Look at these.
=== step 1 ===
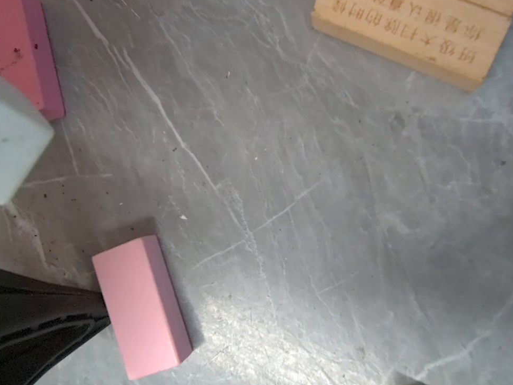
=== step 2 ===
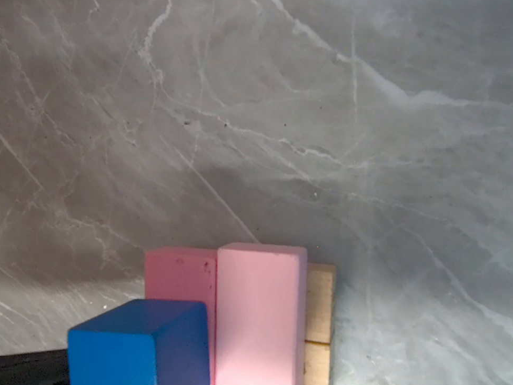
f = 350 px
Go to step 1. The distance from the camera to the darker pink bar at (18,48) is 19.2 centimeters.
